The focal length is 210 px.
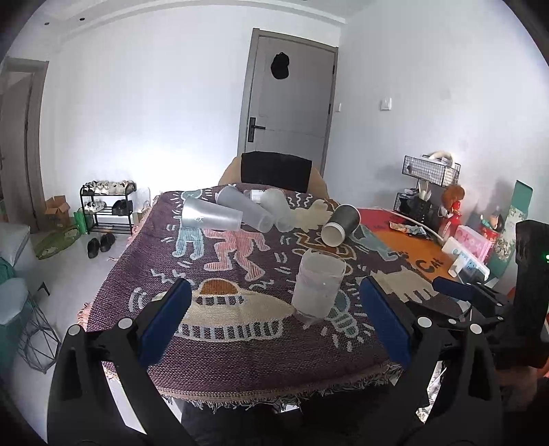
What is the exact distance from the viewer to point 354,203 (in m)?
1.65

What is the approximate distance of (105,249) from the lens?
4.841 ft

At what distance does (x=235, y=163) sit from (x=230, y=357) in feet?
2.74

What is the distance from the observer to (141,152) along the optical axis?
1.72m

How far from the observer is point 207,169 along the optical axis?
1.97m

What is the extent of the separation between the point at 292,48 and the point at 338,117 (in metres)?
0.87

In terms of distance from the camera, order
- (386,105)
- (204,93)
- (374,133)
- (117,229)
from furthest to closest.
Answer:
(117,229), (204,93), (374,133), (386,105)

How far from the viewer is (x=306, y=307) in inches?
11.11

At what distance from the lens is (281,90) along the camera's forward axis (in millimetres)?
1766

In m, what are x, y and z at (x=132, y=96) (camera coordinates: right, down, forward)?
(-1.385, -1.207, 1.449)

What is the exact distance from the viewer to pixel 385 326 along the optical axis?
0.08 m

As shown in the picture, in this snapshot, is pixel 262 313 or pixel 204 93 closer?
pixel 262 313

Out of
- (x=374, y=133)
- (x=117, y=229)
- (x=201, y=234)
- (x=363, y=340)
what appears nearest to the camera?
(x=363, y=340)

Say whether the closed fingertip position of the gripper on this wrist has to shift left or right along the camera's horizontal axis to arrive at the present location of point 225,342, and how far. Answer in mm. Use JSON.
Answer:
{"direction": "left", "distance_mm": 68}

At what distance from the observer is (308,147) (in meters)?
2.07

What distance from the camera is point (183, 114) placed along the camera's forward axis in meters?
1.68

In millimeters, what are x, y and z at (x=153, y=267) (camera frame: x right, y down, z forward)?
(-247, 97, 375)

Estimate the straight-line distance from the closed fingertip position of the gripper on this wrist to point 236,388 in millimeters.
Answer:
198

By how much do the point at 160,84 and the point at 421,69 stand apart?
2.13 metres

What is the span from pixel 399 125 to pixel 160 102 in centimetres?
201.2

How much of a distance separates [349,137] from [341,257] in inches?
59.41

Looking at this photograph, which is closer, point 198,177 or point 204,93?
point 204,93

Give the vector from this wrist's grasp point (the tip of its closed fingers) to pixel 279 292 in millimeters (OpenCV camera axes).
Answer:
(10, 95, 236)

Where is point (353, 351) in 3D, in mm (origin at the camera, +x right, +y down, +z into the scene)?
(118, 196, 255)

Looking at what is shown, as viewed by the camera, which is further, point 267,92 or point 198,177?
point 198,177

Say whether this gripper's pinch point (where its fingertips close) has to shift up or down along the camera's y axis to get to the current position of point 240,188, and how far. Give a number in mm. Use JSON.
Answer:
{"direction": "up", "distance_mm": 150}

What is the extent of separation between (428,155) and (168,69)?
2.21 m
